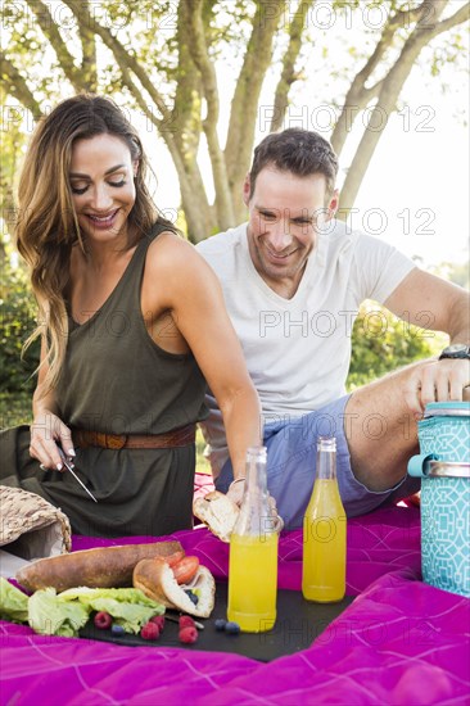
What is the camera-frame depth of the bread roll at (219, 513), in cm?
235.4
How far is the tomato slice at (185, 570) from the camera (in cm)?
220.1
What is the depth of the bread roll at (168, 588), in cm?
212.9
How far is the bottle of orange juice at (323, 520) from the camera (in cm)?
229.3
